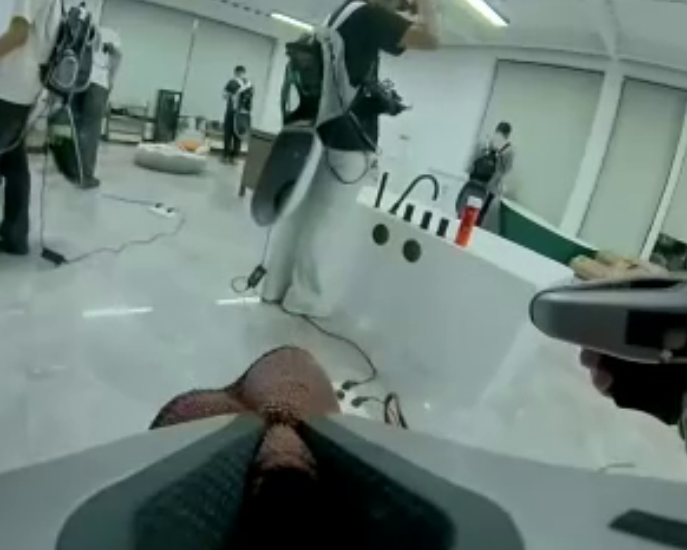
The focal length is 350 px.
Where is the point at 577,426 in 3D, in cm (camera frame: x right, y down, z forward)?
(112.0, 72.3, 155.5)

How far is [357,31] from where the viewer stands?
117.3cm

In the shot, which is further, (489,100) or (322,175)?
(489,100)

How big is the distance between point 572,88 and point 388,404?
4437mm

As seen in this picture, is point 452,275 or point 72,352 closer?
point 72,352

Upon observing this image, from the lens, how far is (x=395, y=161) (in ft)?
17.982

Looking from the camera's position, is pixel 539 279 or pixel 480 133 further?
pixel 480 133

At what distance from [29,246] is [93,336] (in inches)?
36.41

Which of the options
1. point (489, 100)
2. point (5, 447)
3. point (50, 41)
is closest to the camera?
point (5, 447)

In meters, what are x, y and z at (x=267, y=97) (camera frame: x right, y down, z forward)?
(-1.259, -3.117, 5.685)

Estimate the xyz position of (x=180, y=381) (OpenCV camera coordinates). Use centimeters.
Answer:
(-54.7, 37.9, 112.9)

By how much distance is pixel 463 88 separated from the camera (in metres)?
4.619

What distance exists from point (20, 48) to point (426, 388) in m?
2.262

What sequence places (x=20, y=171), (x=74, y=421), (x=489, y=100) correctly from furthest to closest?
1. (x=489, y=100)
2. (x=20, y=171)
3. (x=74, y=421)

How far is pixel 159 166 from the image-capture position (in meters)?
3.922

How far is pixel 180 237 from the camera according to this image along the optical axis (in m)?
2.237

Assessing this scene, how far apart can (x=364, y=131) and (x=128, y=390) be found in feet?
4.276

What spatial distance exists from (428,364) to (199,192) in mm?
2839

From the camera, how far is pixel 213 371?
123.2 cm

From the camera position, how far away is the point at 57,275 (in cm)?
138.4

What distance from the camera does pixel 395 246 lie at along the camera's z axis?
1.756 m

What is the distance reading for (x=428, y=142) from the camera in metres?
5.081

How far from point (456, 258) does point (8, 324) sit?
1845 millimetres
